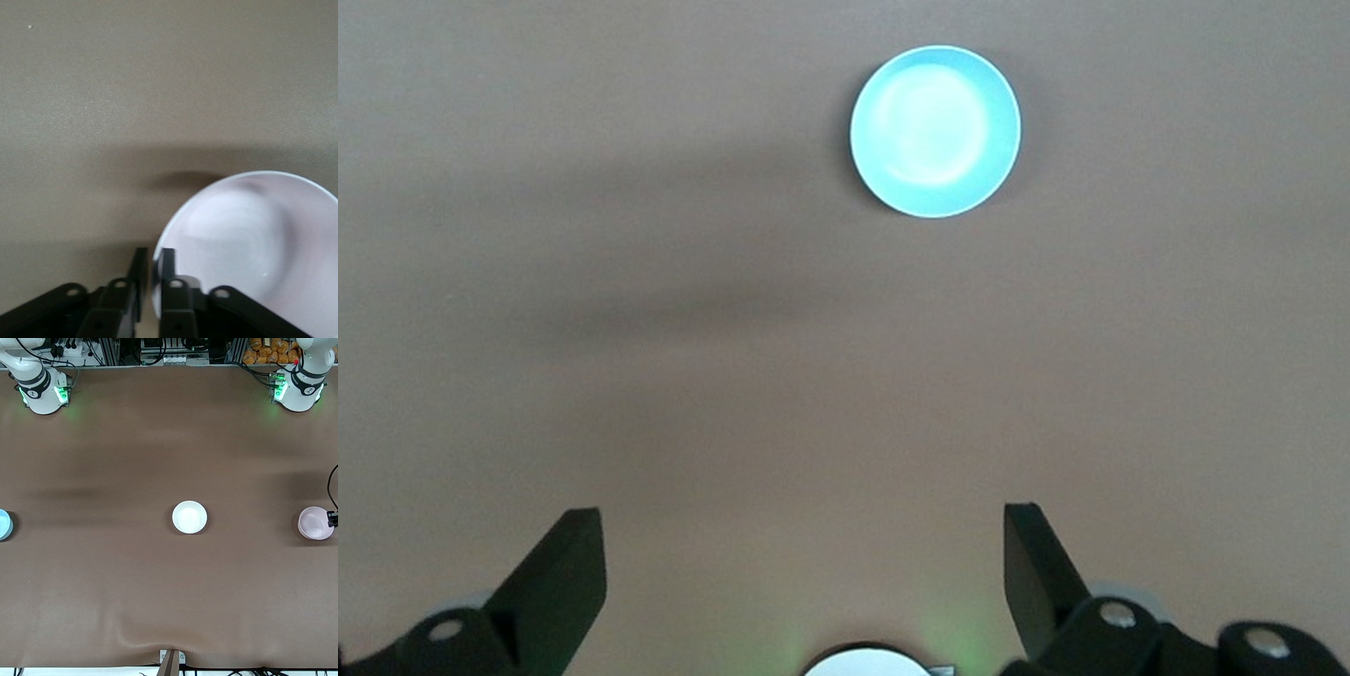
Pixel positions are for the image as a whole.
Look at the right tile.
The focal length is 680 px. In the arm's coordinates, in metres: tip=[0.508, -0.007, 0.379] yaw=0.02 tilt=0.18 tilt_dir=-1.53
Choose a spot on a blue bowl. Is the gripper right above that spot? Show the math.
Blue bowl: at (937, 128)
Going straight down, the gripper lands at: (827, 204)
Offset right in the picture: about 0.082 m
Offset up in the picture: about 0.057 m
Picture right, in the arm's axes = (cos(yaw), sin(yaw)) = (cos(0.02), sin(0.02)) = (1.000, 0.020)
Picture up, in the arm's axes = (-sin(yaw), cos(yaw)) = (-0.020, 1.000)
Move = offset right * picture right + offset up * picture up = 0.082 * (1.000, 0.020) + 0.057 * (-0.020, 1.000) = (0.081, 0.059) m
Goal = tip + move = (0.508, -0.007) + (0.081, 0.059) = (0.589, 0.052) m
Distance to move = sqrt(0.081^2 + 0.059^2) = 0.100 m
Lined up (within 0.02 m)? 0.100 >= 0.02, so no
